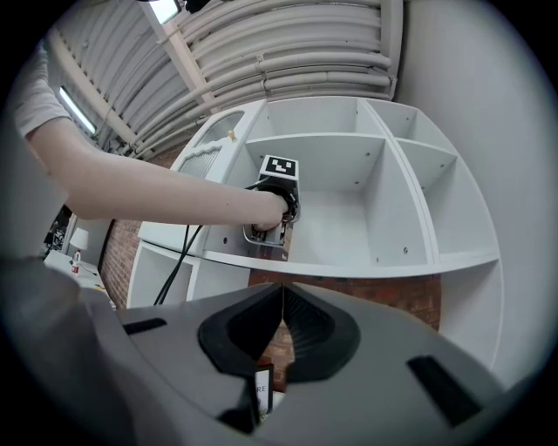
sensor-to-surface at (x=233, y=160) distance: 298 millimeters
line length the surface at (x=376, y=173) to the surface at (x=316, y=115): 376 millimeters
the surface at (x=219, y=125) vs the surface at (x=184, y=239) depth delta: 219 millimeters
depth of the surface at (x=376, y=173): 328 millimeters
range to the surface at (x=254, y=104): 439 millimeters
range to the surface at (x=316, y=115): 474 millimeters
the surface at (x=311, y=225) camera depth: 455 millimeters
